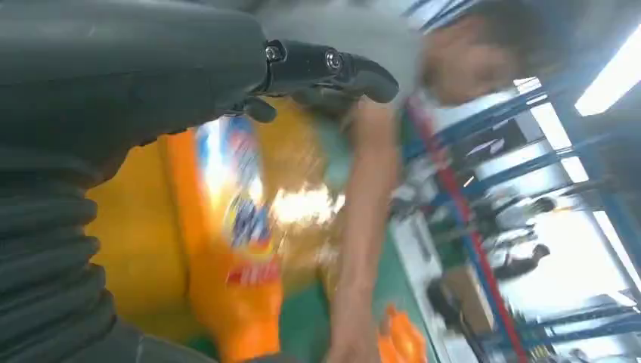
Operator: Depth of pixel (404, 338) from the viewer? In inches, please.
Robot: approx. 20.2 inches
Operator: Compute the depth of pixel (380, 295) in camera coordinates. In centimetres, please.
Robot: approx. 61.3 centimetres
